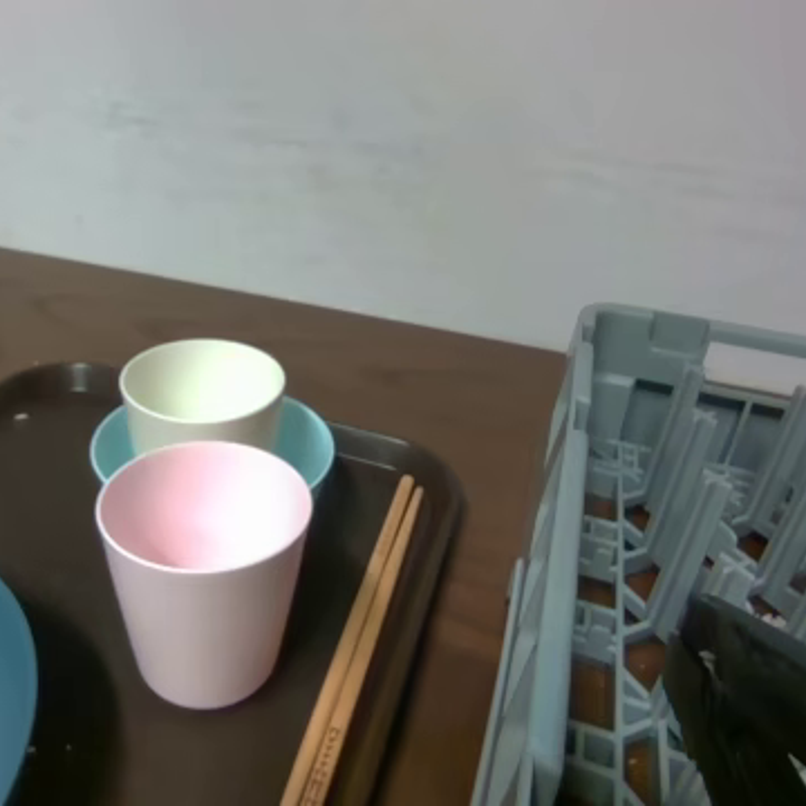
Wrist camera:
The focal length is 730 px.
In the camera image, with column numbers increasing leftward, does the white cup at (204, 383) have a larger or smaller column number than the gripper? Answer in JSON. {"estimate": "larger"}
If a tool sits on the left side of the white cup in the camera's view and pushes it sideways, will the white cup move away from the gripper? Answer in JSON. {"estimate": "no"}
